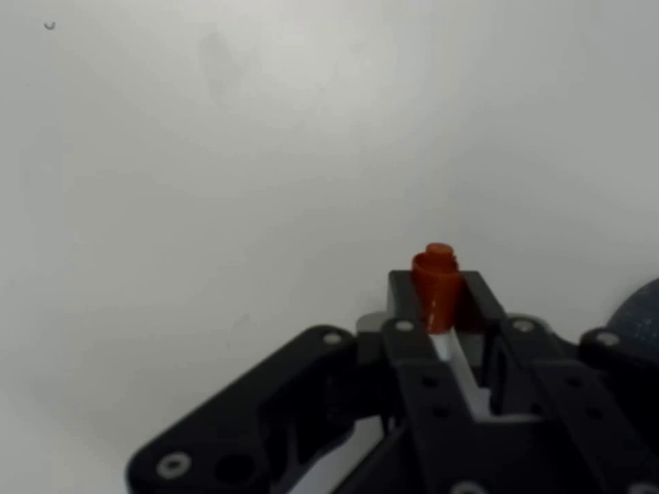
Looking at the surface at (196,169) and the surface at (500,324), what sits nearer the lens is the surface at (500,324).
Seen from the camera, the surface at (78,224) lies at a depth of 8 in.
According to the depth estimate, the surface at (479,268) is 8 in from the camera.
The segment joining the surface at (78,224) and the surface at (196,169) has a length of 2 in.
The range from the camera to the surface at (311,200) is 8 in.
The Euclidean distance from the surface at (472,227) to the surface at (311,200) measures 3 in.
